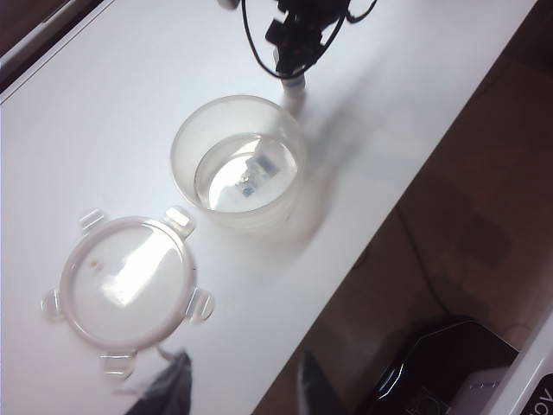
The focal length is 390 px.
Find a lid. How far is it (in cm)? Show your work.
Position in the image: (127, 291)
Edge pixels: (123, 217), (129, 350)
Apparent size = √((129 - 123)² + (350 - 217)²) = 133 px
Real size ≈ 16.0 cm
Distance from the camera = focal length × real size / apparent size = 390 × 16.0 / 133 = 46.9 cm
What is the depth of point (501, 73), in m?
1.408
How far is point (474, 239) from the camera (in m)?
1.212
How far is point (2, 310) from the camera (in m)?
0.474
